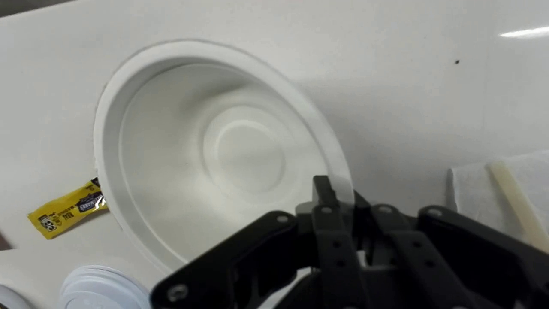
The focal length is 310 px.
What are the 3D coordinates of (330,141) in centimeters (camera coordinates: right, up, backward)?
(2.4, 0.7, -14.3)

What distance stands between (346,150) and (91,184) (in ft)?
0.660

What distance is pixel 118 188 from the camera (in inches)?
7.72

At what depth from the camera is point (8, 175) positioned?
0.889 feet

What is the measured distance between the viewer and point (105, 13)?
208mm

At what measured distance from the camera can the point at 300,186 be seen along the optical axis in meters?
0.204

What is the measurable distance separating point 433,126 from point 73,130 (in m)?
0.266

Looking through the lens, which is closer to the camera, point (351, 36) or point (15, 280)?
point (351, 36)

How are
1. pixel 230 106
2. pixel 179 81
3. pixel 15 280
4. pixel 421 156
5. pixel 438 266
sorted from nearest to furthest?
pixel 438 266 < pixel 179 81 < pixel 230 106 < pixel 421 156 < pixel 15 280

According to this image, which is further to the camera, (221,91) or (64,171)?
(64,171)

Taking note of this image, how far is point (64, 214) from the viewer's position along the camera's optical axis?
26.8 centimetres

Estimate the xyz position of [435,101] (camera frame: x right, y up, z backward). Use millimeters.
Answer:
(103, 36, -205)

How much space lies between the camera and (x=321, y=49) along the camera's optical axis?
0.200 m

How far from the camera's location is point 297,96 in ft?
0.454

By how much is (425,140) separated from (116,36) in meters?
0.221

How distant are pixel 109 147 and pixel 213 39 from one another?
9.4 cm

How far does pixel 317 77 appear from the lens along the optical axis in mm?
208

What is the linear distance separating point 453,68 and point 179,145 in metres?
0.181

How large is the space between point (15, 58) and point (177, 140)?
0.455 feet

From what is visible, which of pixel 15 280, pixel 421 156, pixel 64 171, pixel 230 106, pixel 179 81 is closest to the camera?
pixel 179 81

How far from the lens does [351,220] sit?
0.129 m

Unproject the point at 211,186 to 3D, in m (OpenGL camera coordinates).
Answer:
(-0.047, -0.022, -0.224)

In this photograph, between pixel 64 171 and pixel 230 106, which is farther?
pixel 64 171
